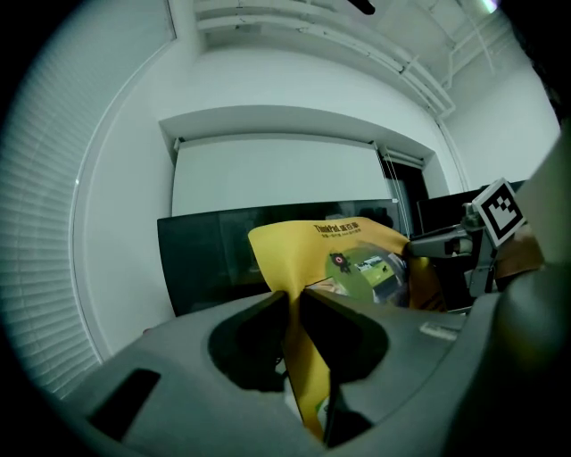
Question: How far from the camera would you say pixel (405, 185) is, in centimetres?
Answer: 121.6 centimetres

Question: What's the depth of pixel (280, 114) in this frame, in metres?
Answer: 0.559 metres

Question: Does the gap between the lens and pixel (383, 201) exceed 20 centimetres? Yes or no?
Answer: Yes

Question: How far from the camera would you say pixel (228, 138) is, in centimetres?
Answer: 59.7 centimetres

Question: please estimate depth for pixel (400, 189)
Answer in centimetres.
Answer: 118.3 centimetres

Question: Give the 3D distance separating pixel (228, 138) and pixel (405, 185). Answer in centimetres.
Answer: 175.8 centimetres

